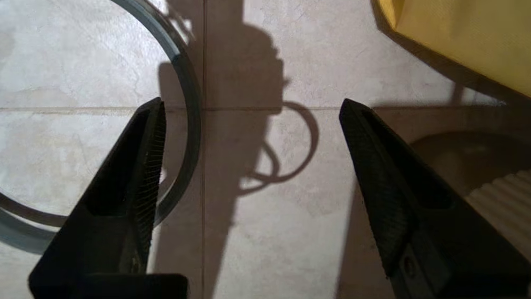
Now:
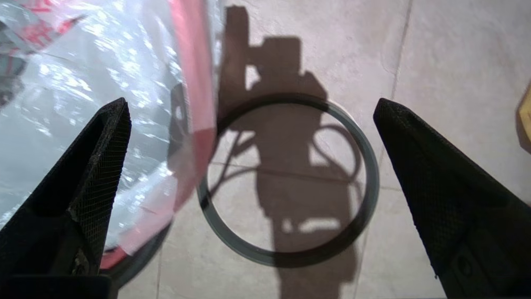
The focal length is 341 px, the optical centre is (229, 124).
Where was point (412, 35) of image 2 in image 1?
out of view
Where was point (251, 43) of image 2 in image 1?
out of view
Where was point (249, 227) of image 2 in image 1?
[38, 196]
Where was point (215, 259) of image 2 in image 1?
[0, 248]
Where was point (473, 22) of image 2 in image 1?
out of view
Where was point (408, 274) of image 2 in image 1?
[263, 214]
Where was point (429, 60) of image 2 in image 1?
out of view
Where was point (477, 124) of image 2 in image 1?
[324, 2]
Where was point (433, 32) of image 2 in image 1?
out of view
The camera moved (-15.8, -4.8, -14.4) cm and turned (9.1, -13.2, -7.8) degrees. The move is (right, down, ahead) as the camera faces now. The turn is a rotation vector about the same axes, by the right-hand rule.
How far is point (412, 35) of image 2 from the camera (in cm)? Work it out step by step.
Match in image 1: out of view, so can't triangulate
Depth ≈ 44.0 cm
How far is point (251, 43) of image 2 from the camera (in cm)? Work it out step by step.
Match in image 1: out of view, so can't triangulate
Depth ≈ 46.9 cm
